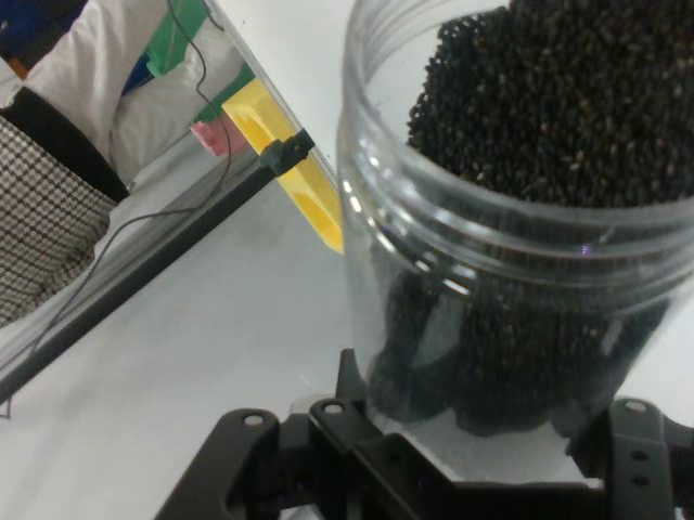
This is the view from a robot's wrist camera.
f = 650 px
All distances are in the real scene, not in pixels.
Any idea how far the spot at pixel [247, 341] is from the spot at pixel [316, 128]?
roughly 0.729 metres

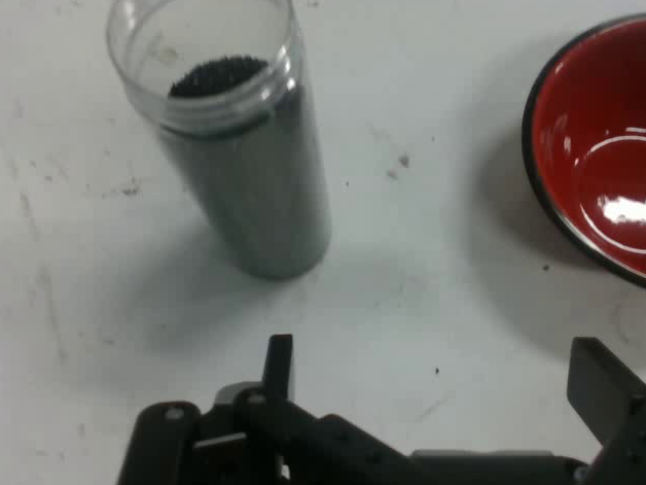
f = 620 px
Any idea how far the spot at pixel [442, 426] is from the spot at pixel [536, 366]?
roughly 0.059 metres

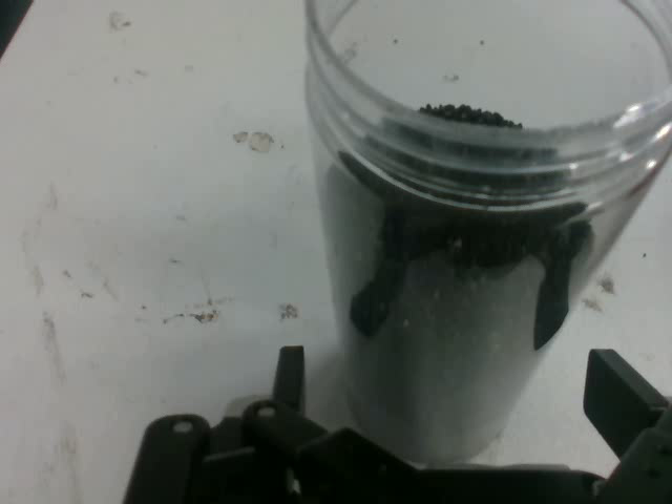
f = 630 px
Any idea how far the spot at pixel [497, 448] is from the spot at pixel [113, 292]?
roughly 0.170 metres

